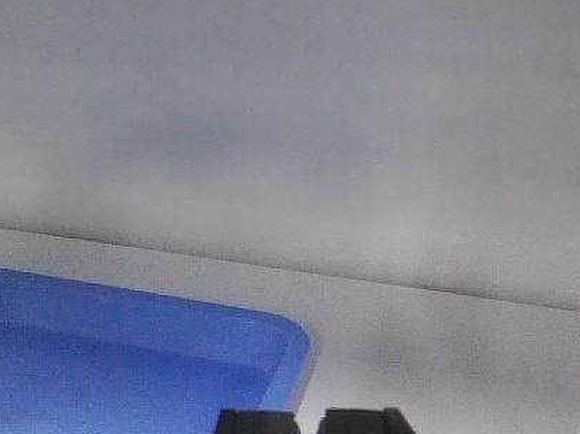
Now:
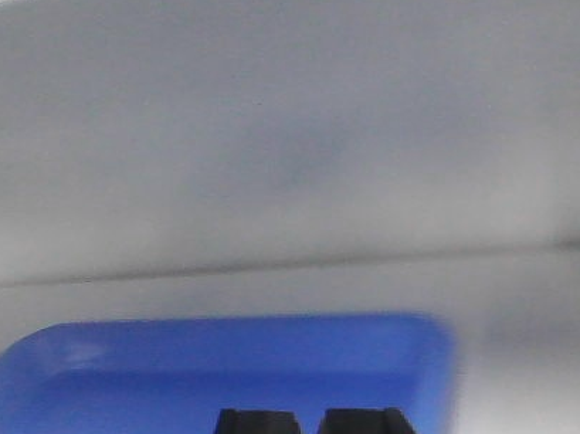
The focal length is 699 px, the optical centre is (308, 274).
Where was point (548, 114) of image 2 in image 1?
[425, 167]
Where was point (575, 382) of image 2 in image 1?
[400, 401]
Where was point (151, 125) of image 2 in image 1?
[53, 80]
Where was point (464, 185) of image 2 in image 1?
[341, 211]
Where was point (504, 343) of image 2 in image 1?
[347, 358]
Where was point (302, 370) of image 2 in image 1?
[159, 349]
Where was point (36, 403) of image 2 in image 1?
out of view
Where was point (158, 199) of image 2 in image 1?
[42, 154]
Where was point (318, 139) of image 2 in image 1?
[218, 137]
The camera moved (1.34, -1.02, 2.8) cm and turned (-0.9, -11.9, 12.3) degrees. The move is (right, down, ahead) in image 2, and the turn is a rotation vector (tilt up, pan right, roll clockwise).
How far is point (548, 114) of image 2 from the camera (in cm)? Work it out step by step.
Match in image 1: (425, 167)
Lens distortion: small
Without the rotation = (425, 167) rotated by (0.9, 11.9, -12.3) degrees = (552, 110)
Parallax in x = 552 − 548 = 4 px, too small to triangulate
Depth by eye ≈ 48.0 cm
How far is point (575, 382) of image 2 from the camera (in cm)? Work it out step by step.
Match in image 1: (400, 401)
Lens distortion: small
Without the rotation = (400, 401) rotated by (0.9, 11.9, -12.3) degrees = (578, 357)
Parallax in y = 357 − 382 = -25 px
Pixels from centre = 357 − 274 = 83 px
Depth = (focal length × move down − pixels from centre × move ahead) ÷ parallax = (699 × (-1.02) − 83 × 2.8) ÷ (-25) = (-712.98 − 232.4) ÷ (-25) = -945.38 ÷ (-25) = 37.8 cm
